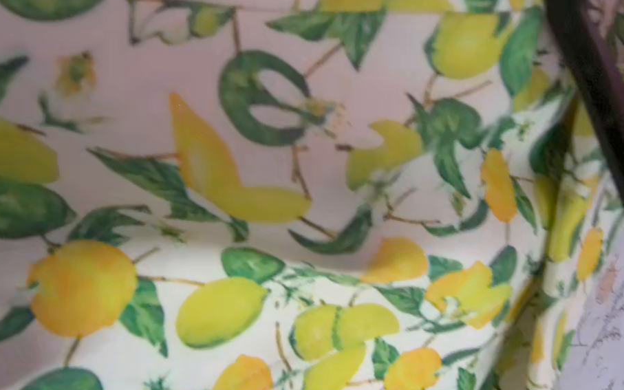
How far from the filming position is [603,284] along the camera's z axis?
0.843 feet

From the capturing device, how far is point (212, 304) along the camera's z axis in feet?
0.427

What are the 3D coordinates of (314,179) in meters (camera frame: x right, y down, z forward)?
(0.001, -0.004, 0.130)

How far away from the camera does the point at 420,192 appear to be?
0.480ft

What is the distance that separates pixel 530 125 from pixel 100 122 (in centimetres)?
13.0

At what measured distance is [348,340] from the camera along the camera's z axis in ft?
0.522

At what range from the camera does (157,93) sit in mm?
105

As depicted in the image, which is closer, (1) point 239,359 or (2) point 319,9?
(2) point 319,9

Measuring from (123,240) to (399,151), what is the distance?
3.07 inches

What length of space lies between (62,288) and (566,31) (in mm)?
147

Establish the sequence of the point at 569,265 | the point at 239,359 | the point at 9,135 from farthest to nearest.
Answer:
the point at 569,265 > the point at 239,359 > the point at 9,135

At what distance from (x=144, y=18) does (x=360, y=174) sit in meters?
0.069

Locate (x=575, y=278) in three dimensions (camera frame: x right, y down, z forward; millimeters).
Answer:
(108, 31, 188)

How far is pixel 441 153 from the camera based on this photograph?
0.468ft

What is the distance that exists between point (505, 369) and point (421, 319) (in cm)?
6.1

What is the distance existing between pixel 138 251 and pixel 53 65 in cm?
4.5

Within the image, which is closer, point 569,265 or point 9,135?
point 9,135

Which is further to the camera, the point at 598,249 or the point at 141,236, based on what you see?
the point at 598,249

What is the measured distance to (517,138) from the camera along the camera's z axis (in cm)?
15.3

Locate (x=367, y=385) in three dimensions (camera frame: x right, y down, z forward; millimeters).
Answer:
(20, 63, 170)

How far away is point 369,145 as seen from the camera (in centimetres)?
13.2

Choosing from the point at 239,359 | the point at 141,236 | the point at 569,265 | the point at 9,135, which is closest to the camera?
the point at 9,135

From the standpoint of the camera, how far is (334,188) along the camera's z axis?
13.3cm
